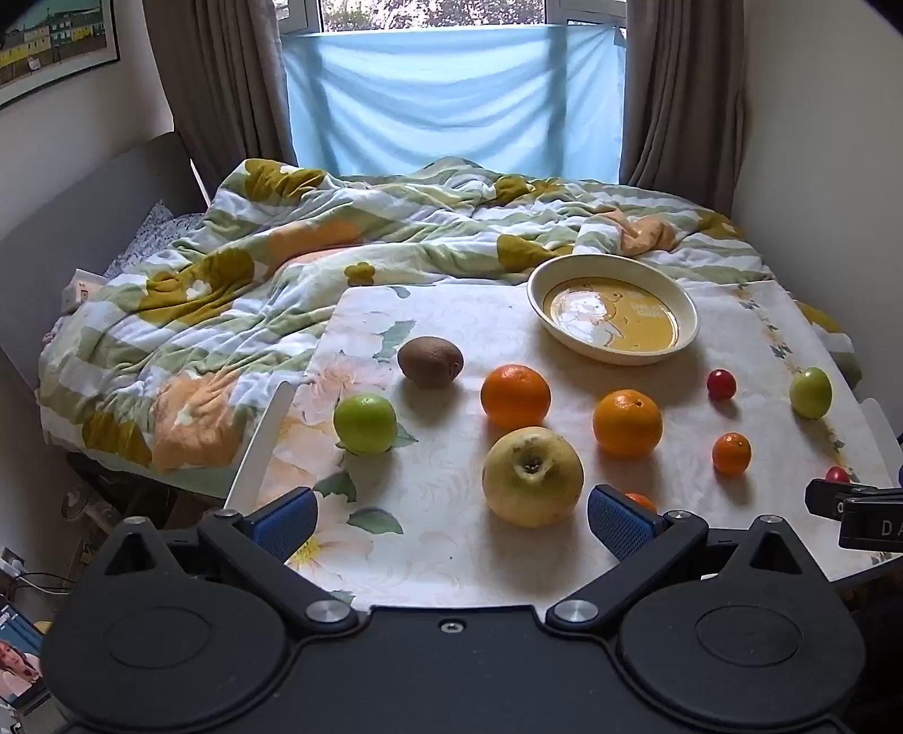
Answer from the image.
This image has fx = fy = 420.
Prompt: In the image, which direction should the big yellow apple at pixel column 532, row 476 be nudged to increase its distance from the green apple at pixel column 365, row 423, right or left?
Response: right

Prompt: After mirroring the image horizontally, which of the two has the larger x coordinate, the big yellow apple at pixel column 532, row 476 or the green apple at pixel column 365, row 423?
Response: the green apple

